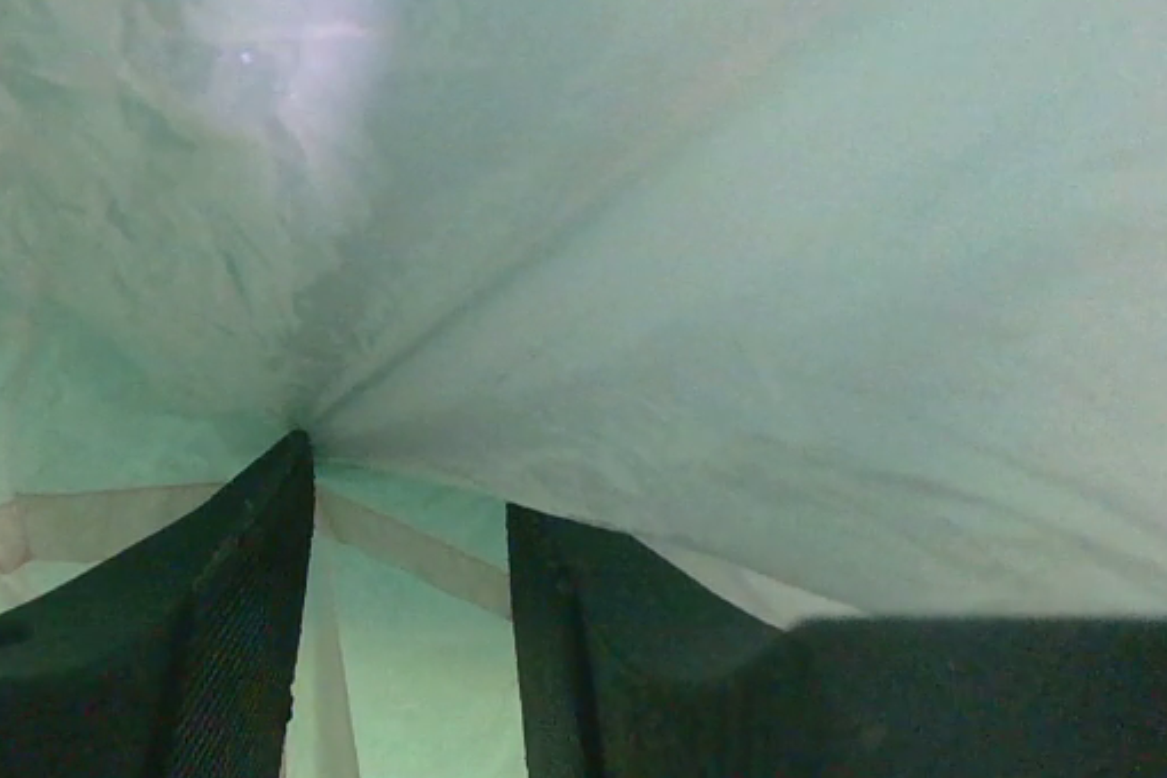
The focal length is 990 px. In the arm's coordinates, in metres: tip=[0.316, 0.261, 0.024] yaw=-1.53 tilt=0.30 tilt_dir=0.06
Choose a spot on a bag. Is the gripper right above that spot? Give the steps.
Bag: at (747, 126)
Spot straight below the gripper: (407, 455)
Offset right in the image ~ 0.041 m
Offset up in the image ~ 0.055 m
Image right, in the arm's axes = (cos(yaw), sin(yaw)) = (cos(-1.53), sin(-1.53)) = (0.041, -0.999)
Image up, in the arm's axes = (-sin(yaw), cos(yaw)) = (0.999, 0.041)
Move = offset right * image right + offset up * image up = 0.041 * (0.041, -0.999) + 0.055 * (0.999, 0.041) = (0.057, -0.039) m
New position = tip + move = (0.316, 0.261) + (0.057, -0.039) = (0.373, 0.222) m
Distance to move = sqrt(0.057**2 + (-0.039)**2) = 0.069 m
Lined up (within 0.02 m)? 0.069 >= 0.02, so no
